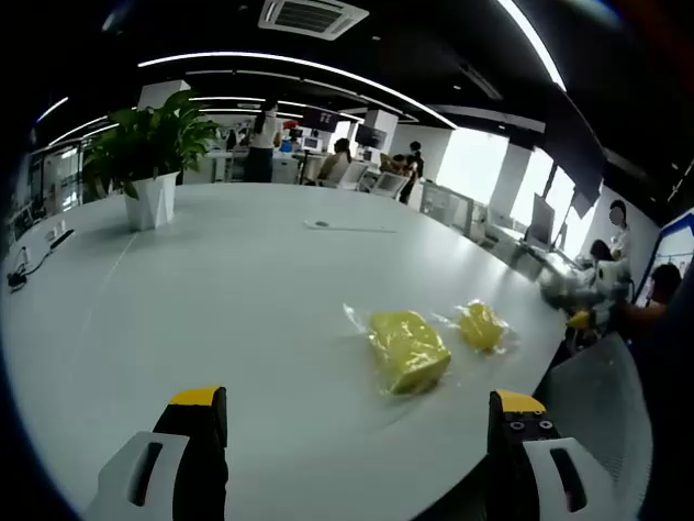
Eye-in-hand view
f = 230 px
Query: Depth estimate for the spot at [348, 334], please. A rough figure will do.
Result: 276mm
Query: Please compare the spot at [439, 397] and the spot at [357, 262] and say which is nearer to the camera.
Result: the spot at [439, 397]
Query: I'm trying to tell which is farther from the camera, the spot at [367, 179] or the spot at [506, 206].
Result: the spot at [506, 206]
Query: Of the two, the spot at [450, 103] and the spot at [519, 302], which is closest to the camera?
Result: the spot at [519, 302]
Query: What's the distance between the spot at [506, 206] and the spot at [519, 302]? A rough figure will do.
Result: 4172mm
Query: Tell me the distance between the spot at [439, 397] and the spot at [367, 179]. A rough figure will do.
Result: 2969mm
Query: How far are the spot at [348, 334] and the spot at [450, 103] from each other? A rough figure will do.
Result: 4684mm
